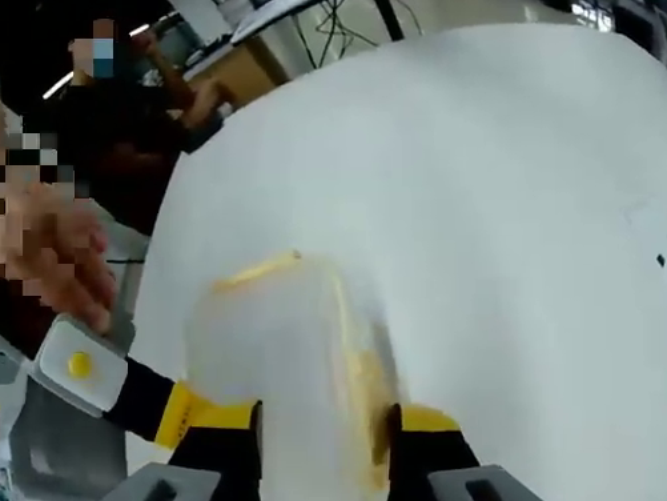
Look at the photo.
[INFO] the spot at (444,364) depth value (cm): 15.6
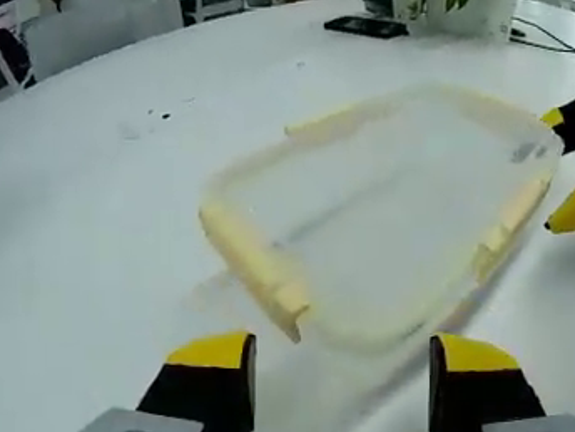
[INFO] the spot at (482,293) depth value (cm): 16.7
